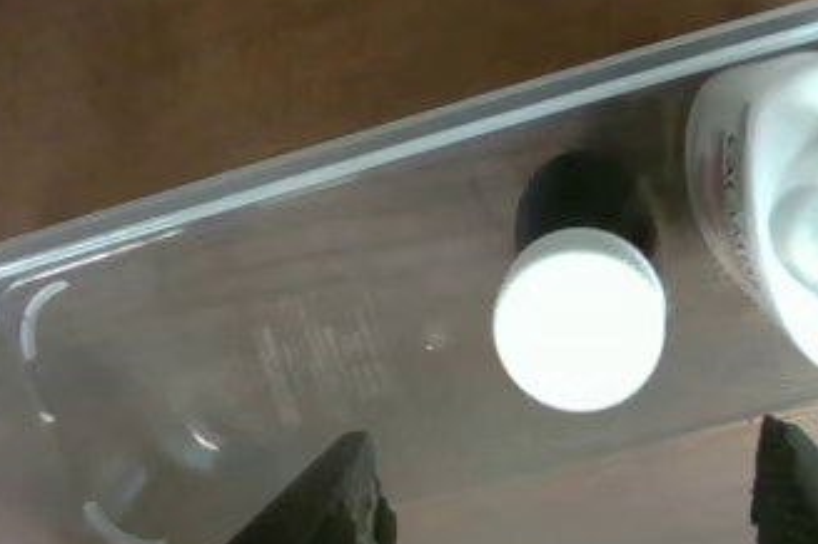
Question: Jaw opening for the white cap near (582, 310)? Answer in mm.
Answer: 32 millimetres

